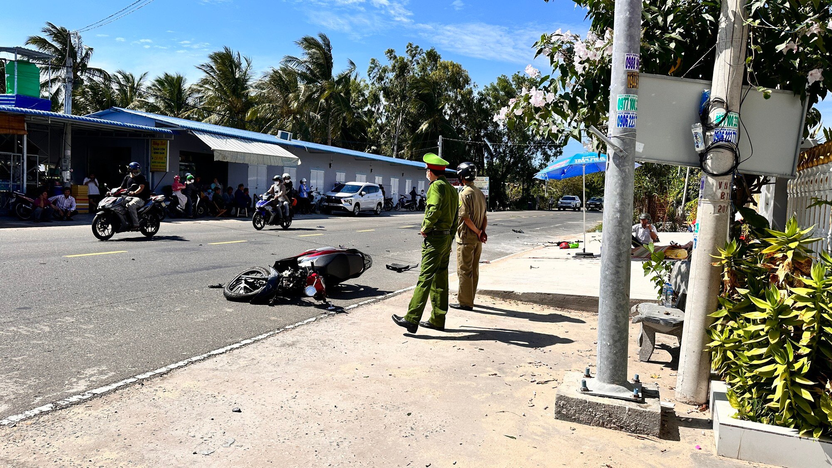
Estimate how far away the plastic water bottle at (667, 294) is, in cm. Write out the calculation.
Edge pixels: (669, 282), (666, 307)
Real span ≈ 24.4 cm
Span in pixels = √((669 - 666)² + (307 - 282)²) = 25 px
Focal length ≈ 610 px
Distance from the camera = focal length × real span / span in pixels = 610 × 24.4 / 25 = 595.4 cm
